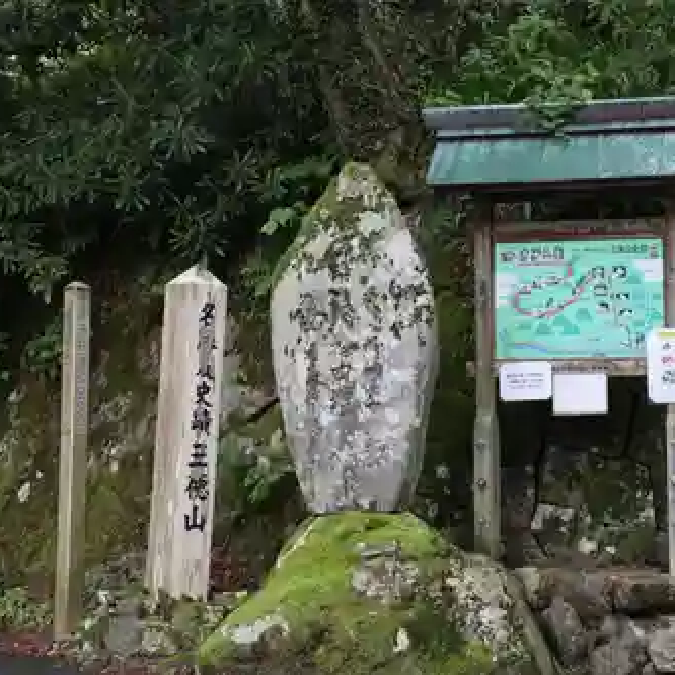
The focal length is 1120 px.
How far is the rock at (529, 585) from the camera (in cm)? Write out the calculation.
Endpoints: (522, 566), (542, 607)
Actual size ≈ 27.0 cm
Size in pixels = √((542 − 522)² + (607 − 566)²) = 46 px
Distance from the camera = focal length × actual size / size in pixels = 1120 × 27.0 / 46 = 657.4 cm
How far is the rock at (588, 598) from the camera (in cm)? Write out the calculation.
Endpoints: (591, 571), (591, 620)
Actual size ≈ 29.0 cm
Size in pixels = 620 − 571 = 49 px
Distance from the camera = focal length × actual size / size in pixels = 1120 × 29.0 / 49 = 662.9 cm
